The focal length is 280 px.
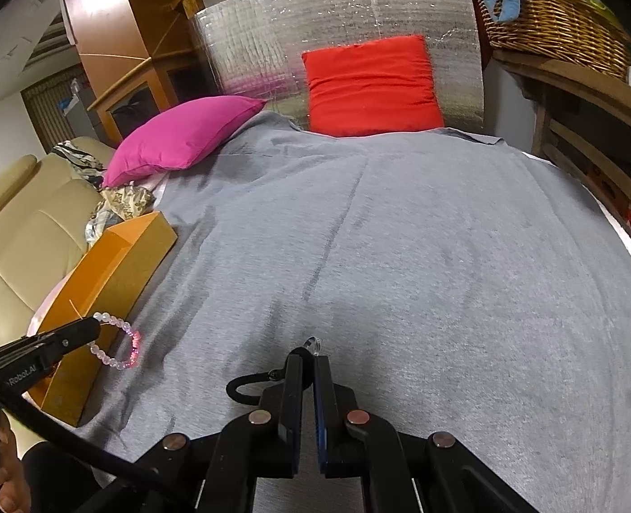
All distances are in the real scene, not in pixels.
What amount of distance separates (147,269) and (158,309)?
9.2 cm

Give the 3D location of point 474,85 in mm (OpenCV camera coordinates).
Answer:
(526, -587, 673)

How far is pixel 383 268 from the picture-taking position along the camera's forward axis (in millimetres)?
279

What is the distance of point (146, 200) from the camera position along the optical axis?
0.640m

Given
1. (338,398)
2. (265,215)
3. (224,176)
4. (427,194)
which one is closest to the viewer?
(338,398)

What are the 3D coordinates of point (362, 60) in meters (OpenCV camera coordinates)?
(0.149, -0.614, 0.692)

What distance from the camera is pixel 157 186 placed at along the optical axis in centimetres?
66.4

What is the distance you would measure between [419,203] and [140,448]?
44.4cm

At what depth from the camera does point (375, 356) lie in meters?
0.210

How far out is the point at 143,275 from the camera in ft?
1.192

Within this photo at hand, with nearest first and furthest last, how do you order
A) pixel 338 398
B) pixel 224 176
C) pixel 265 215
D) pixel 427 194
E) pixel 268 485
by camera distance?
1. pixel 338 398
2. pixel 268 485
3. pixel 427 194
4. pixel 265 215
5. pixel 224 176

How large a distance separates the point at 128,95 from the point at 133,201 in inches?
21.74

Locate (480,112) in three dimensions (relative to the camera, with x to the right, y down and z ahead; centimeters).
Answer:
(56.6, -51.6, 73.5)

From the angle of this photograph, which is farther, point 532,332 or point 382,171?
point 382,171

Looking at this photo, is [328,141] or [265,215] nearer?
[265,215]

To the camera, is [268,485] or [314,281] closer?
[268,485]

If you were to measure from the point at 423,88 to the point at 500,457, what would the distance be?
842 mm

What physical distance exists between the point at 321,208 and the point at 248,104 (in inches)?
19.89

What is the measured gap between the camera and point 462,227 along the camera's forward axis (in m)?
0.303

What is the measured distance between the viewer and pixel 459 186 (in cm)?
37.3

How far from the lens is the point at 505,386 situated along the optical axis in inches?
6.31

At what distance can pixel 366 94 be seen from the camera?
69.7 cm

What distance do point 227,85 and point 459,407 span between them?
45.86 inches
